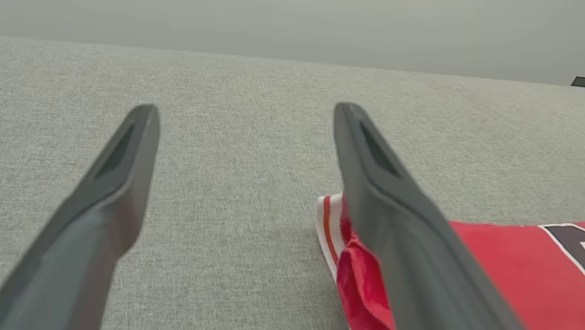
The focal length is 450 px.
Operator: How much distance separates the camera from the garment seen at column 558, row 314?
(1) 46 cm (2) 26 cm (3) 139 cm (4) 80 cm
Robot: (2) 26 cm
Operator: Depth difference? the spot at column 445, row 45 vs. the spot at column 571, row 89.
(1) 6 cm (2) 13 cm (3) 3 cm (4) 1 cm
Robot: (2) 13 cm
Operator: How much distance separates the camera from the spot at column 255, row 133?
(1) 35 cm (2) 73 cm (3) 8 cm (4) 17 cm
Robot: (1) 35 cm
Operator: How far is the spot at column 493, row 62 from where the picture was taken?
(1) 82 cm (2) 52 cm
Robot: (1) 82 cm
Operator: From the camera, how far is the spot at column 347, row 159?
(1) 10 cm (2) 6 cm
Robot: (1) 10 cm
